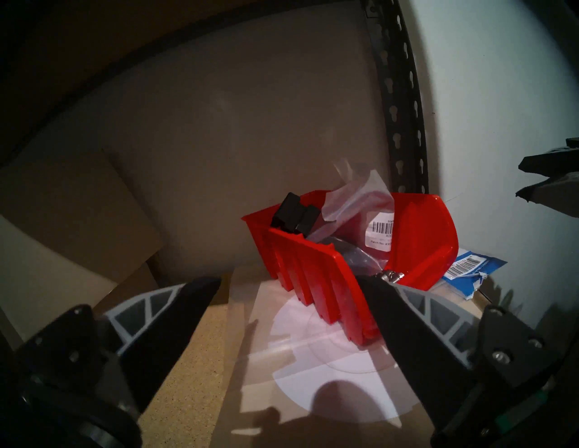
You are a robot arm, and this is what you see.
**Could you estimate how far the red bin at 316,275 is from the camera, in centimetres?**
Roughly 14 centimetres from the viewpoint.

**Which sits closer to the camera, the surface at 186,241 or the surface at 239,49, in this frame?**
It's the surface at 239,49.

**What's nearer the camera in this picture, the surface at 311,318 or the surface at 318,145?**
That would be the surface at 311,318.

